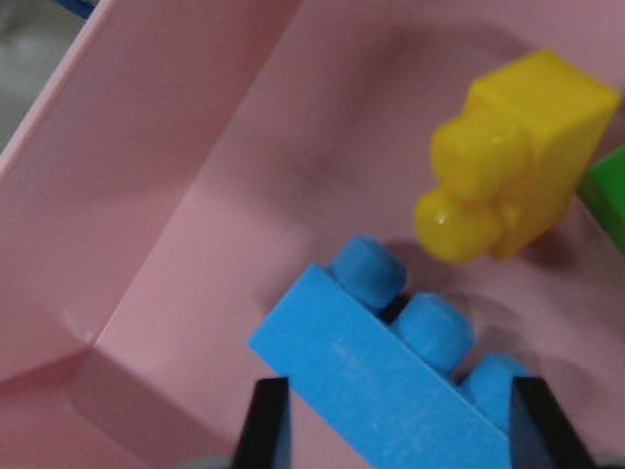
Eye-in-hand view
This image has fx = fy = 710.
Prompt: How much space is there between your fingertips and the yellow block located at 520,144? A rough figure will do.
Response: 9 centimetres

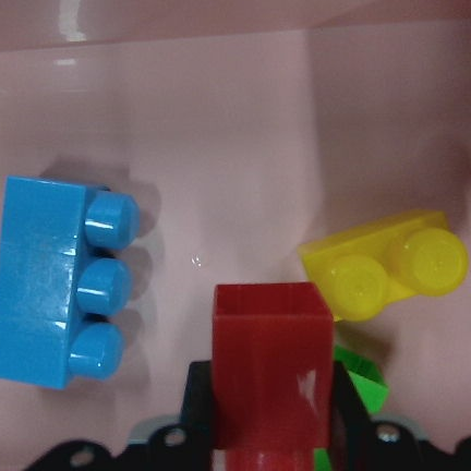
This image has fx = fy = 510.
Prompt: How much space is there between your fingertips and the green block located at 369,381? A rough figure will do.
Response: 9 centimetres

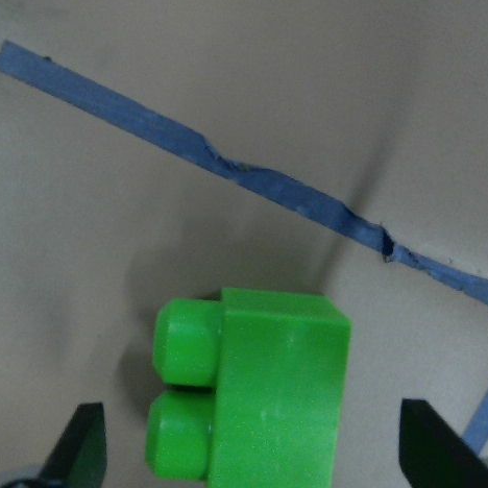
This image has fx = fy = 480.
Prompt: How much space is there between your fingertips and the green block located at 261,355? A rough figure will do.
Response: 3 centimetres

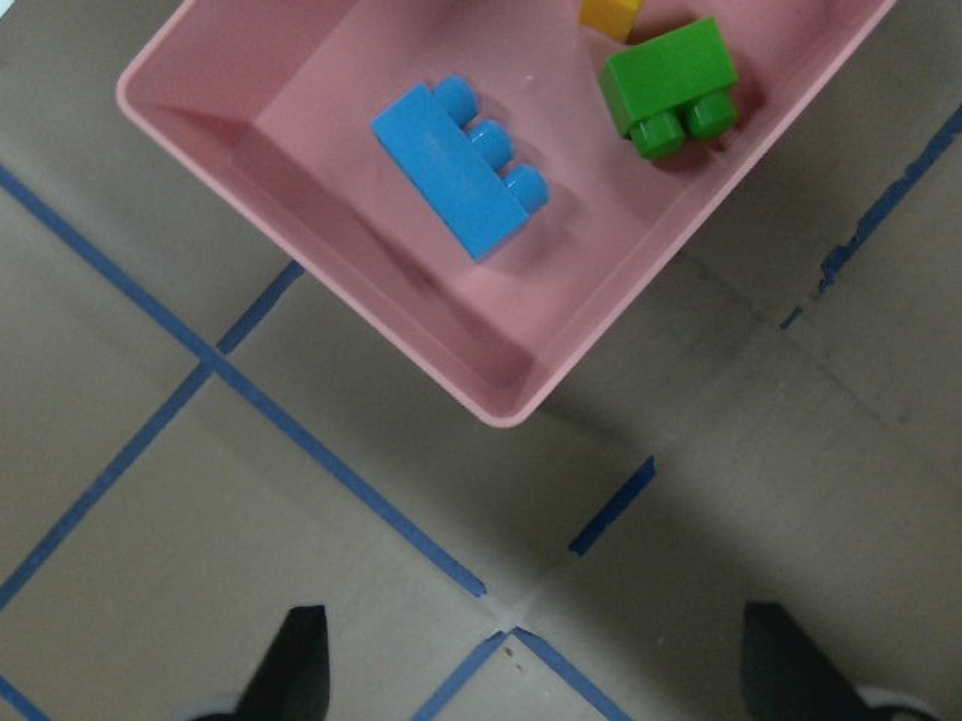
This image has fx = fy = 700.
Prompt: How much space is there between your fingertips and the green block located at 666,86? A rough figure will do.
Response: 31 centimetres

